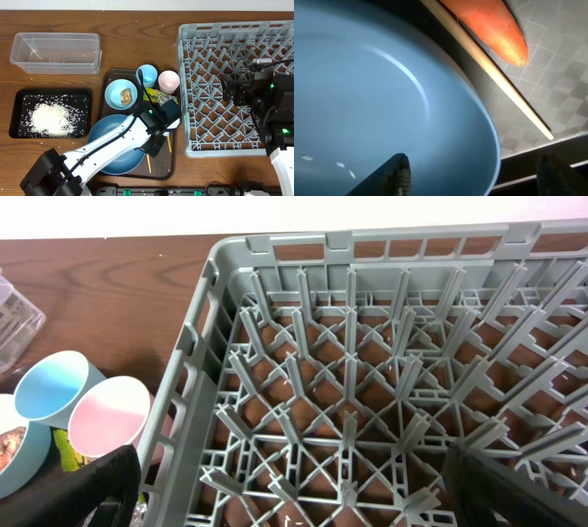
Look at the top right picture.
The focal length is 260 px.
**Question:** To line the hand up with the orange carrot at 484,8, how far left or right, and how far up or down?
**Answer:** 0.6 centimetres right / 4.5 centimetres up

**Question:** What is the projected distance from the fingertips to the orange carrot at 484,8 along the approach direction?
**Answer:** 6.3 centimetres

